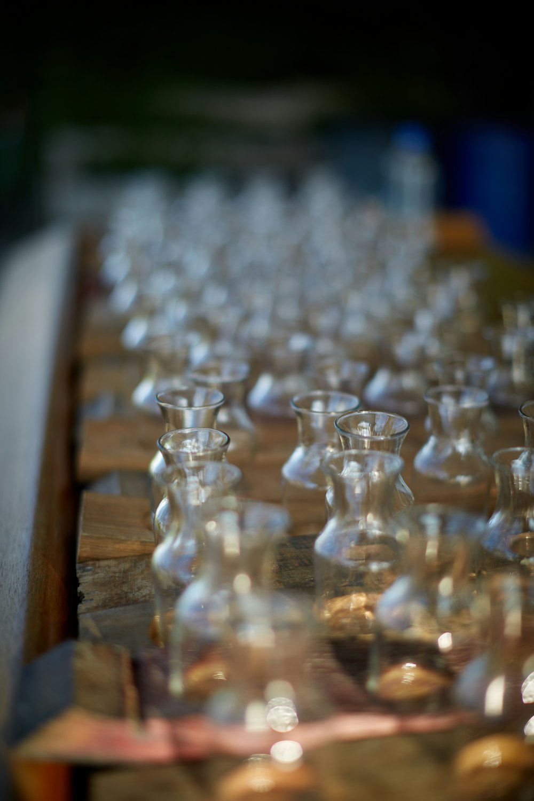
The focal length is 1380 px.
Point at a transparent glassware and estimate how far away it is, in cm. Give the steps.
Location: (357, 549)
Edge pixels: (347, 671), (367, 450)
Size in pixels = sqrt((367 - 347)^2 + (671 - 450)^2) = 222 px
Actual size ≈ 11.0 cm
Distance from the camera = focal length * actual size / size in pixels = 1380 * 11.0 / 222 = 68.4 cm
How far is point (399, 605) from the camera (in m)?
0.626
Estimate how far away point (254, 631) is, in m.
0.567
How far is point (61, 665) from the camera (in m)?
0.624
